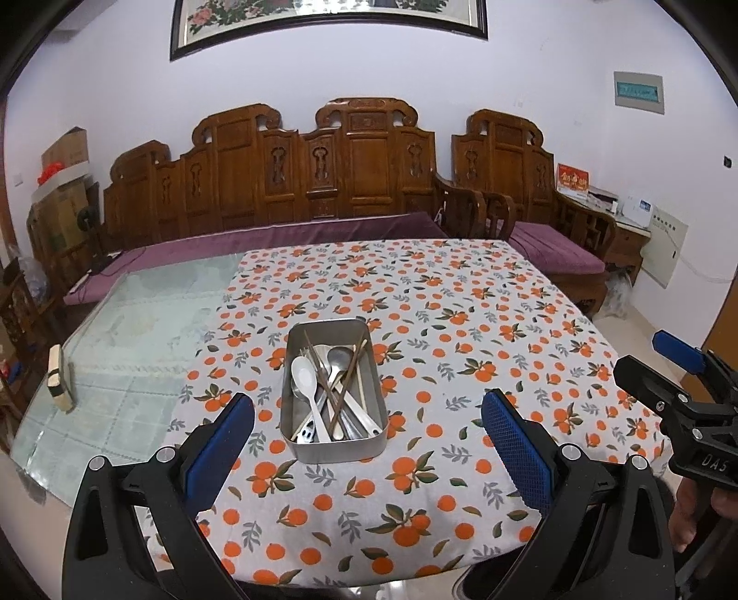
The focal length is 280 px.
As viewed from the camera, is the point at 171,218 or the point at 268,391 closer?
the point at 268,391

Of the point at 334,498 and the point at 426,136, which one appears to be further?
the point at 426,136

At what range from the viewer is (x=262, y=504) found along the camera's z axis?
25.5 cm

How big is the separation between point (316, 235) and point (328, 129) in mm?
595

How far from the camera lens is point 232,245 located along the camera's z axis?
116.8 cm

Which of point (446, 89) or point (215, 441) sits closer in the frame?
point (215, 441)

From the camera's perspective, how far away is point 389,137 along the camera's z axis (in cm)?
126.1

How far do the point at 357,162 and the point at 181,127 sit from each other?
107.6 cm

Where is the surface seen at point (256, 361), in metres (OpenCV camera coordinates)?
(-0.187, 0.079, 0.443)

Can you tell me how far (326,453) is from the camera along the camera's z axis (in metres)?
0.289

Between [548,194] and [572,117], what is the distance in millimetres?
654

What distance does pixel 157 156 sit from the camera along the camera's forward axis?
113.4 cm

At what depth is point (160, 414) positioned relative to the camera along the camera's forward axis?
34.2cm

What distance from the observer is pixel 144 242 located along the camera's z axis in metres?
1.314

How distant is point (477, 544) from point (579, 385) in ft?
1.053

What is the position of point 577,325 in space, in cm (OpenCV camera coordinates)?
(46.6, 2.6, 50.7)

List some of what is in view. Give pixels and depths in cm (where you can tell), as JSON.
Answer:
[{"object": "steel tray", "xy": [333, 450], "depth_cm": 28.7}, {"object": "carved wooden sofa", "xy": [323, 184], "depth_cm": 133.2}, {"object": "glass-topped table", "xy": [139, 332]}, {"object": "white spoon", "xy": [306, 376], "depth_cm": 38.3}, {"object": "orange-print tablecloth", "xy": [461, 323], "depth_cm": 52.2}, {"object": "small wooden block", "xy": [60, 379]}]

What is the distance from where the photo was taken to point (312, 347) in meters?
0.422
